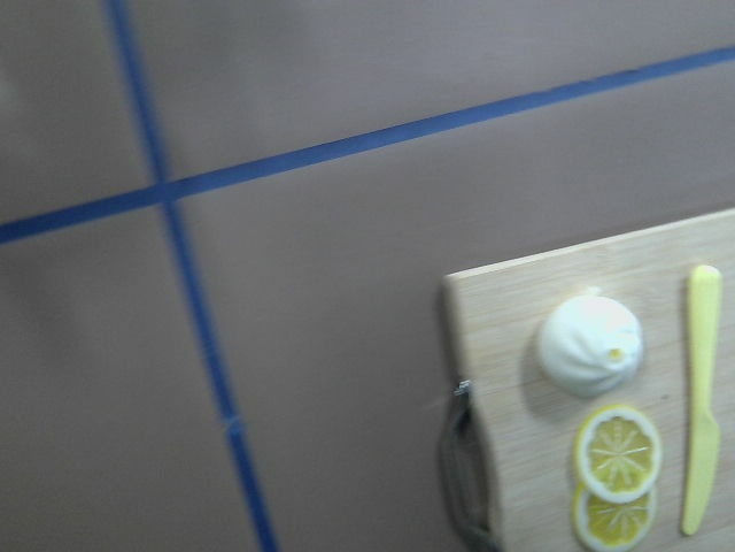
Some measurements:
**From where this photo was taken, how far away is pixel (447, 416)?**
332 mm

**what depth is pixel (326, 510) at**
320 mm

**How far does the camera sit from pixel (241, 389)?**
309 mm

